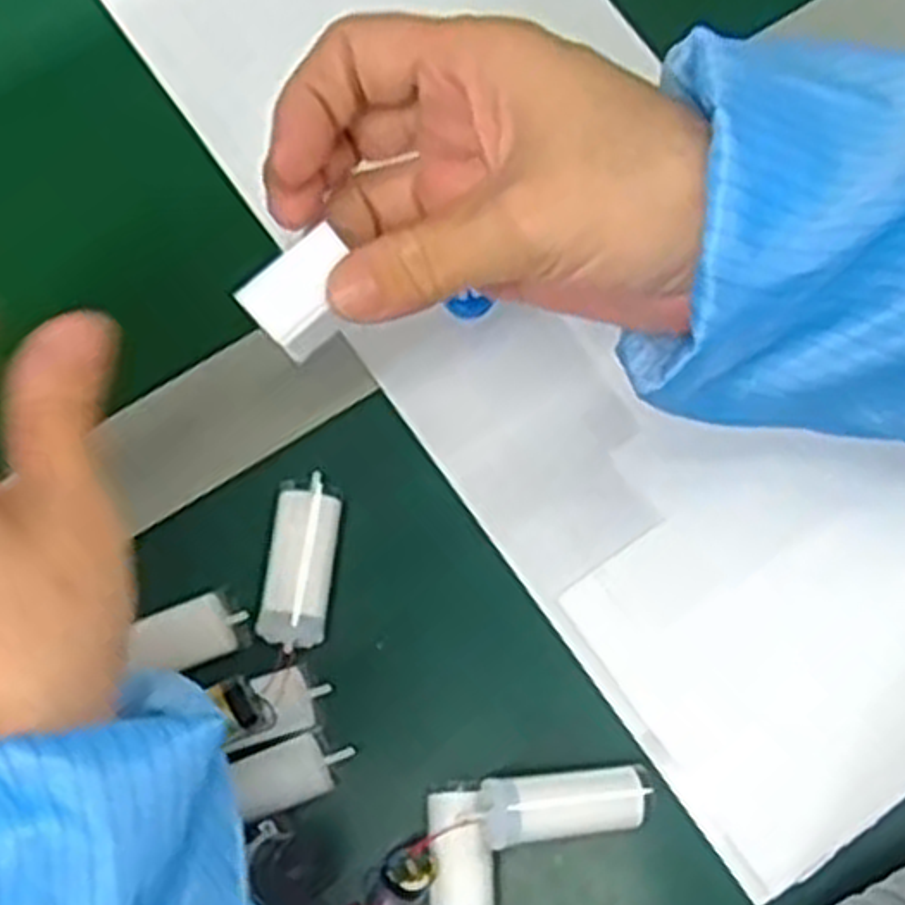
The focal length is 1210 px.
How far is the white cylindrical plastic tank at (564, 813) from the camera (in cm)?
37.1
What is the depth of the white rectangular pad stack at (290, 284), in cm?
31.7
